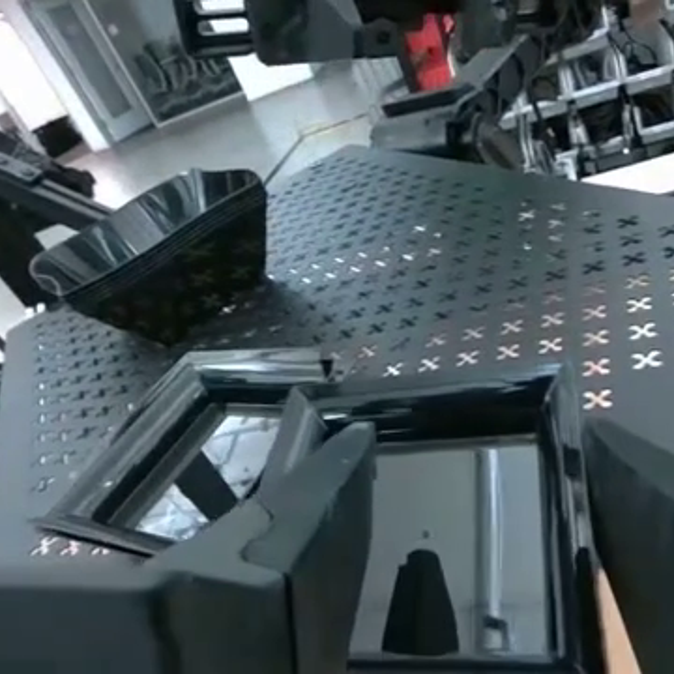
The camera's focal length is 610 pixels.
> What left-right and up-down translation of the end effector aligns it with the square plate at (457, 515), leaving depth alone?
Left: 0.1 inches; down: 0.7 inches.
